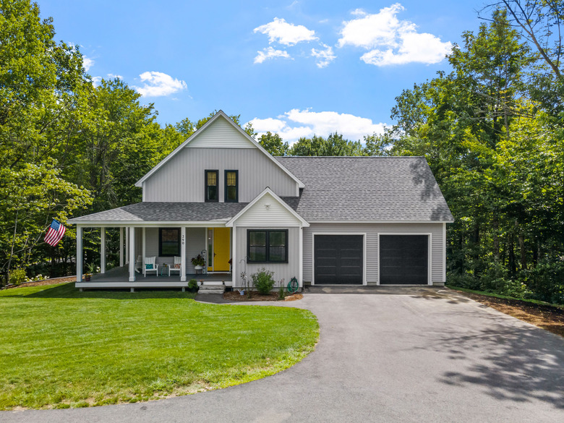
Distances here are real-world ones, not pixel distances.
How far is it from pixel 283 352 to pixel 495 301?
1041 cm

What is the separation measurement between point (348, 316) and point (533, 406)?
575cm

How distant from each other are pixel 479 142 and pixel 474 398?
18.1 metres

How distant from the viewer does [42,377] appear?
20.0 ft

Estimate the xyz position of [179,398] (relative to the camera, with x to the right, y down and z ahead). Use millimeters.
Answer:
(-1611, 2949, 5457)

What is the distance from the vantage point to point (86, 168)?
24969mm

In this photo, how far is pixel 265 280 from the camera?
45.9 ft

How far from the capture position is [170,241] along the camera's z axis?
1662 cm

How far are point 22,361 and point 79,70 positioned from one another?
834 inches

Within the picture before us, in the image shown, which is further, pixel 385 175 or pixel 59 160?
pixel 59 160

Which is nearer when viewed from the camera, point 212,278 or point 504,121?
point 212,278

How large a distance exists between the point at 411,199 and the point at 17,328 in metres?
15.9

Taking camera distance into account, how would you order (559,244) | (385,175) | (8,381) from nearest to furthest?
(8,381), (559,244), (385,175)

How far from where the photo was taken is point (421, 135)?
2617 centimetres

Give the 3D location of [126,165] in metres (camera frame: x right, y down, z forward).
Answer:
(-11.80, -3.46, 26.36)

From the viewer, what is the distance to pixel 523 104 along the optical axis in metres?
17.8

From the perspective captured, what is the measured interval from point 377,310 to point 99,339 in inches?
325

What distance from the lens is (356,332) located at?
9.11 metres

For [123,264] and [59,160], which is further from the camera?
[59,160]

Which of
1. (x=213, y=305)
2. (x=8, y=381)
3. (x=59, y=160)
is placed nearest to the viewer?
(x=8, y=381)

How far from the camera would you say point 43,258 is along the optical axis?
2297 cm

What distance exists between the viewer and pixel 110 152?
1005 inches

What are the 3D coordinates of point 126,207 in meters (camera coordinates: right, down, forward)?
(-7.34, -0.17, 16.39)
